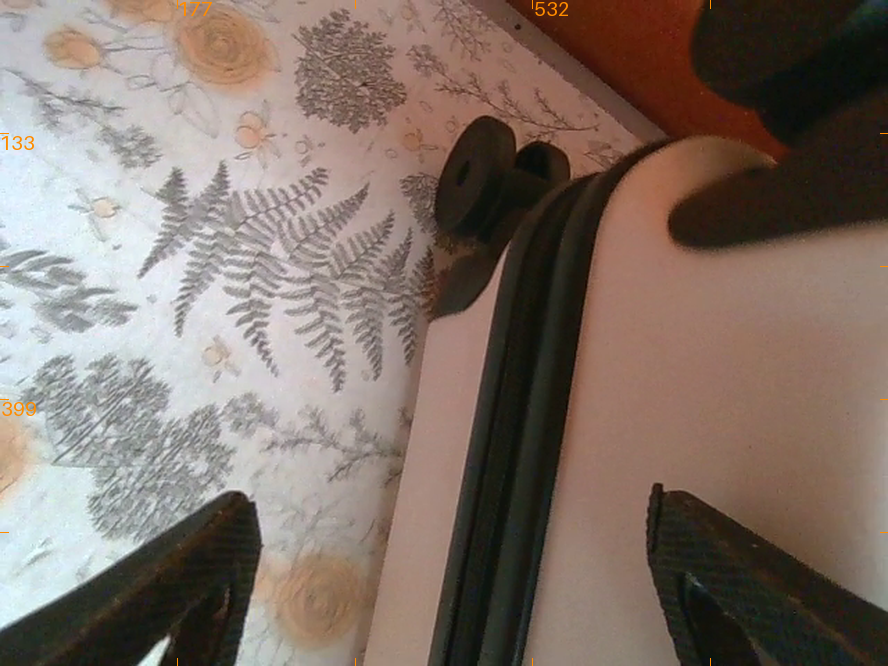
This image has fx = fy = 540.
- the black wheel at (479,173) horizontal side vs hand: right
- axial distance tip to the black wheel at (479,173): 0.18 m
